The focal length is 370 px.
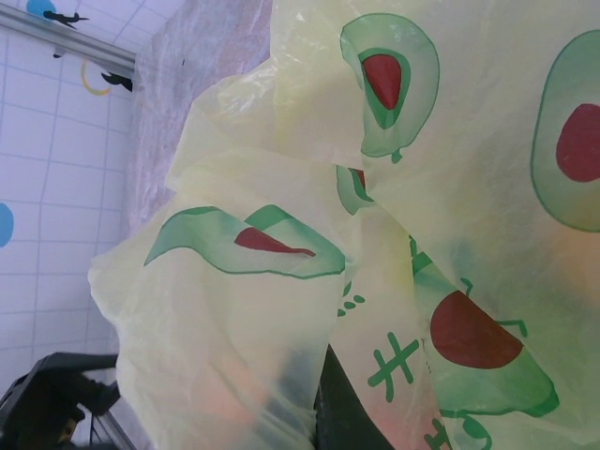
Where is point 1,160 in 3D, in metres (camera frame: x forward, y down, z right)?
(0.654, -0.117, -0.544)

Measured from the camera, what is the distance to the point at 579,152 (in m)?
0.17

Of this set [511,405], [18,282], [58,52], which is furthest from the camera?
[58,52]

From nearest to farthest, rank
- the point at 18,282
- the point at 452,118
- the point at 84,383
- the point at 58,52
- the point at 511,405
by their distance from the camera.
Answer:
1. the point at 511,405
2. the point at 452,118
3. the point at 84,383
4. the point at 18,282
5. the point at 58,52

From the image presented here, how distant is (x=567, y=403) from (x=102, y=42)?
90.2 cm

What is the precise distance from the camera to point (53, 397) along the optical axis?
0.938 ft

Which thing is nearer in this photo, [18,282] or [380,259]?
[380,259]

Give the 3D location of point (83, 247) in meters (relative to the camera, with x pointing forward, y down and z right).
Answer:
(0.737, 0.045, -0.445)

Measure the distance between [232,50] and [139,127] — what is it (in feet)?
1.09

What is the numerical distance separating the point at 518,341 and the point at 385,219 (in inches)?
3.81

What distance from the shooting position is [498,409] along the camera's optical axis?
19.0cm

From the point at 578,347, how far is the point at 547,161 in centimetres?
9.1

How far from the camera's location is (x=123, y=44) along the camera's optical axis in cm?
74.0

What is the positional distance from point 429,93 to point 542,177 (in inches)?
2.97

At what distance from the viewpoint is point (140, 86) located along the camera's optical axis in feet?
2.32

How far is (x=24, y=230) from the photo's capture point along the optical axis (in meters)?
0.67

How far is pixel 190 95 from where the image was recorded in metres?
0.52

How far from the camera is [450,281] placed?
213mm

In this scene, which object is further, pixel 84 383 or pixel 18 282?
pixel 18 282

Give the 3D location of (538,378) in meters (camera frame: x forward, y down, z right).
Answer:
(0.180, 0.076, 0.117)

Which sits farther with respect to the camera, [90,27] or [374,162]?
[90,27]

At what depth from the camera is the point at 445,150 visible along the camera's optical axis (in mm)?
214

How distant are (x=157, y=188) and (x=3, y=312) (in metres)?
0.38
